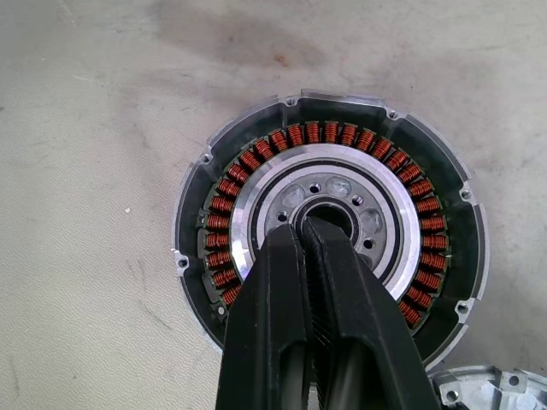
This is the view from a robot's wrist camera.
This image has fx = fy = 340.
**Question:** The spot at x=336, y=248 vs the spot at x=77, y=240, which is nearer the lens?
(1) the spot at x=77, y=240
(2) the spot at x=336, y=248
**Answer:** 2

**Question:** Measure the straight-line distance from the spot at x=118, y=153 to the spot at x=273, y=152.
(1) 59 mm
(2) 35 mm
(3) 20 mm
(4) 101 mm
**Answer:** 1

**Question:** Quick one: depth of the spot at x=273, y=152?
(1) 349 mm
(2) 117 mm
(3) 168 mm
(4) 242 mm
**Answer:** 2

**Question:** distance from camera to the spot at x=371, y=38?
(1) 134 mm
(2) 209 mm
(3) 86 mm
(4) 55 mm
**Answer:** 1

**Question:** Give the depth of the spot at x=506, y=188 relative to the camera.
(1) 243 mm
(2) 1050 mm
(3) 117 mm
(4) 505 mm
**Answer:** 3

